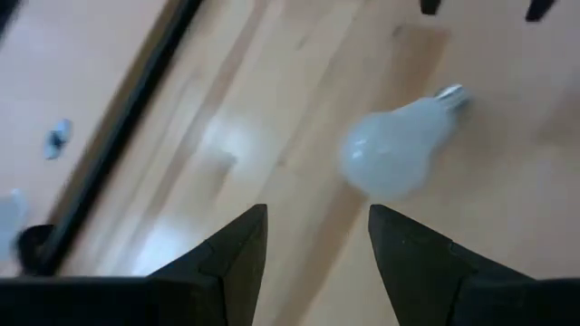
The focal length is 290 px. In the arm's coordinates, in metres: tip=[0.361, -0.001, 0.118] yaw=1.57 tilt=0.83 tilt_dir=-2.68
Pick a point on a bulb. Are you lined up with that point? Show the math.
Bulb: pixel (393, 139)
Where the gripper would land if it went straight down: (381, 246)
Error right in the picture ≈ 0.023 m
Error up in the picture ≈ 0.058 m
Picture right, in the arm's axes = (cos(yaw), sin(yaw)) = (cos(1.57), sin(1.57)) = (0.001, 1.000)
Picture up, in the arm's axes = (-sin(yaw), cos(yaw)) = (-1.000, 0.001)
Move = error right · picture right + error up · picture up = 0.023 · (0.001, 1.000) + 0.058 · (-1.000, 0.001) = (-0.058, 0.023) m
New position = tip + move = (0.361, -0.001) + (-0.058, 0.023) = (0.303, 0.022) m
Distance to move = √((-0.058)² + 0.023²) = 0.062 m
Lined up (within 0.02 m)? 0.062 ≥ 0.02, so no
